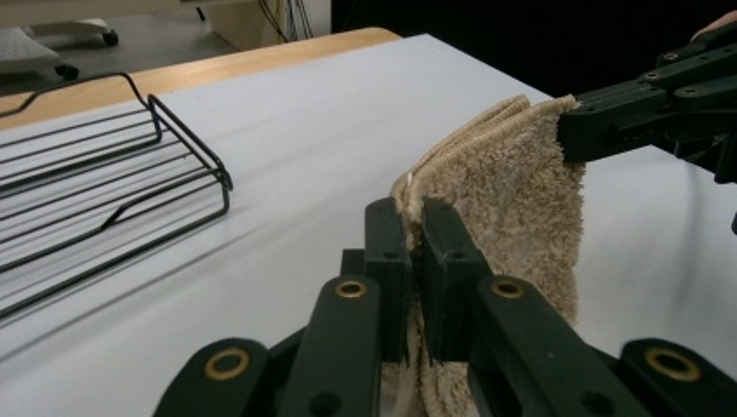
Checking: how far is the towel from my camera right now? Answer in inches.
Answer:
6 in
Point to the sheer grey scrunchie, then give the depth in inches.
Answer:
I'd need a view that shows the sheer grey scrunchie, and this one doesn't.
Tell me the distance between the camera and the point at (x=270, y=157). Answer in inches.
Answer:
13 in
